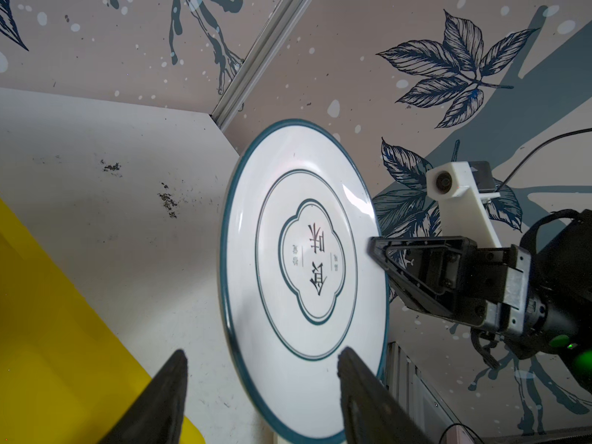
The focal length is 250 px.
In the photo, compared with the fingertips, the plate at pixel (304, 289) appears higher.
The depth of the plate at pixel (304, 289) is 15.4 cm.
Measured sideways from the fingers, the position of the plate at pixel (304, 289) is 2.8 cm right.
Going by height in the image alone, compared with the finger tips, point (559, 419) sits lower.
